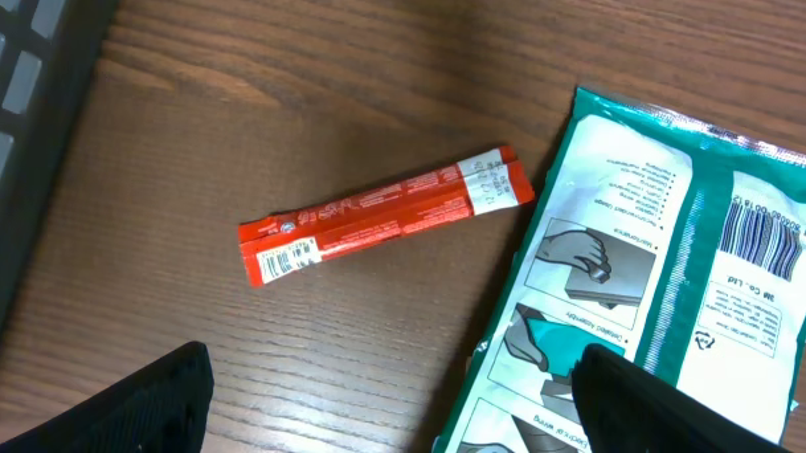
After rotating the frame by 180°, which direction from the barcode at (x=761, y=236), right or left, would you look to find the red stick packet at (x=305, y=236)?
right

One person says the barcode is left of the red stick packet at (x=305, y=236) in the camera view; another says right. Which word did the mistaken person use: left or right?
left

